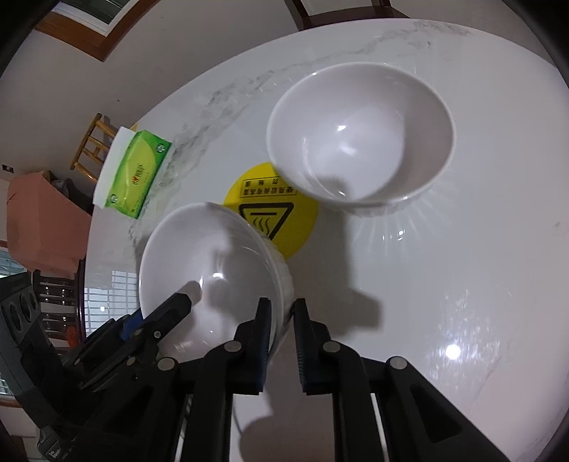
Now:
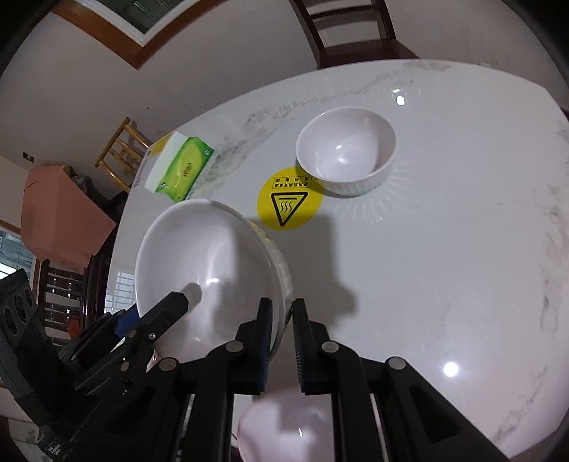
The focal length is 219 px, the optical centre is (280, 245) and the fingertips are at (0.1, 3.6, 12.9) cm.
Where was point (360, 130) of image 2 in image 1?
[378, 100]
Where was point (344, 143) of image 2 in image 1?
[350, 122]
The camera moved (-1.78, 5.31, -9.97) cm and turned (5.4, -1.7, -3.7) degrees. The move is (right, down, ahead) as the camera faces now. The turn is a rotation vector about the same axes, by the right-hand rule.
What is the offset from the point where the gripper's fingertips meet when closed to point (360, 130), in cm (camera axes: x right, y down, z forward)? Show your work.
Match in image 1: (378, 100)
Lens distortion: too large to triangulate
Depth ≈ 23.7 cm
Right of the camera ≈ 10.1 cm
Down from the camera ≈ -14.7 cm
Offset = (right, down, depth) − fingertips = (10.1, -14.7, 23.7) − (0.1, 3.6, 12.9) = (10.0, -18.3, 10.8) cm
Between the fingers? no
